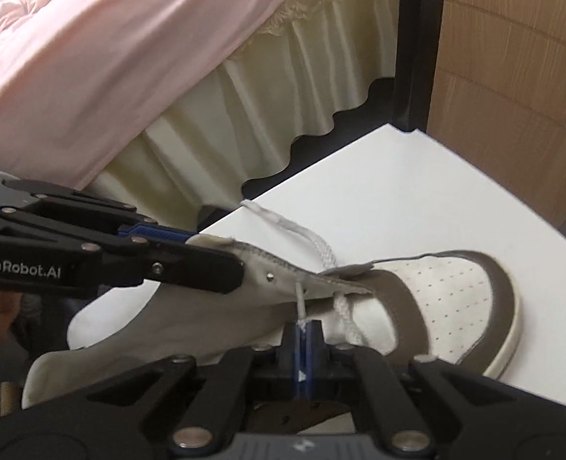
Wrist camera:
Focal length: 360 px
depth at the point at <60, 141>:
38.2 cm
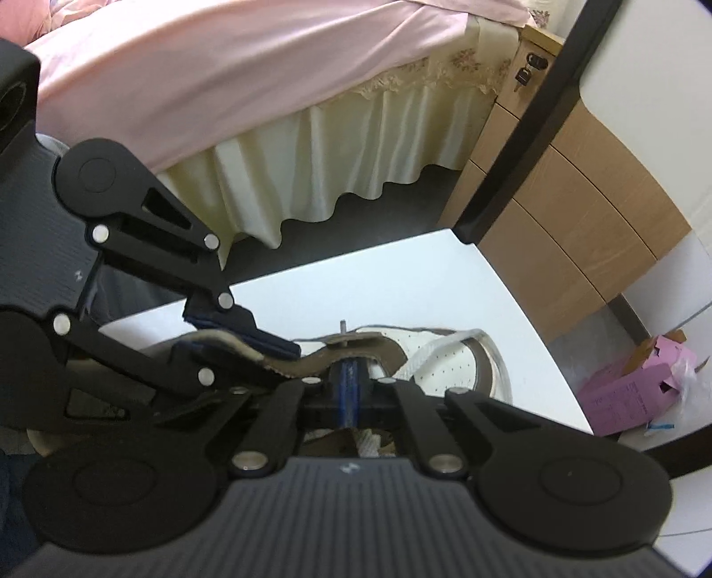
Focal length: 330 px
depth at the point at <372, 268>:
29.1 cm
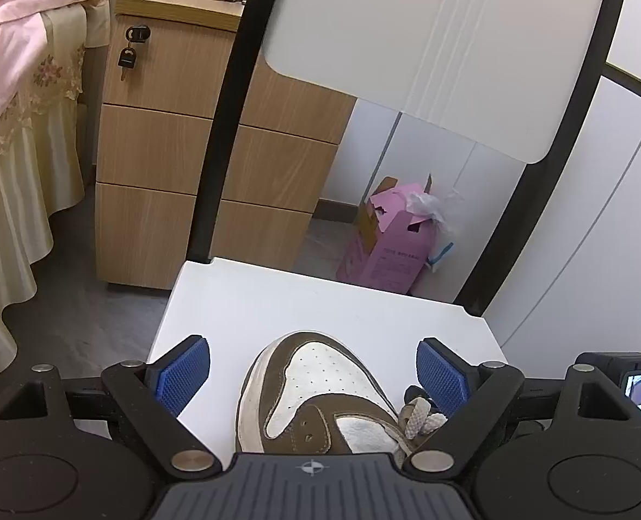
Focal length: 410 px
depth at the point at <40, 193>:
53.9 cm
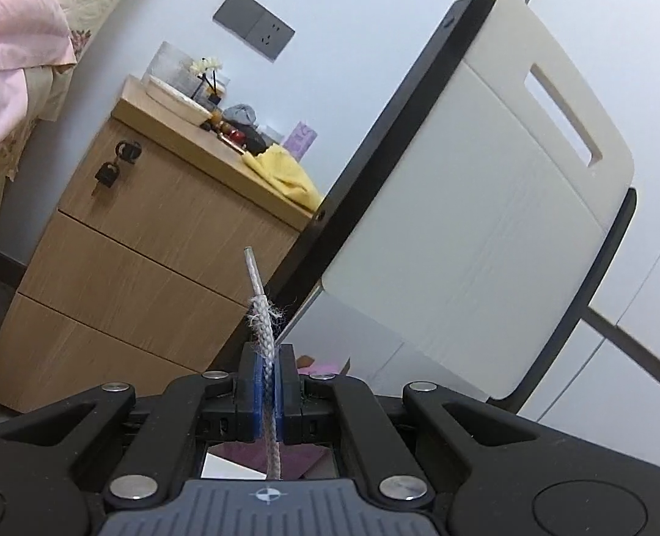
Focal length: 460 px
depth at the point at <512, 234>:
42.4 cm
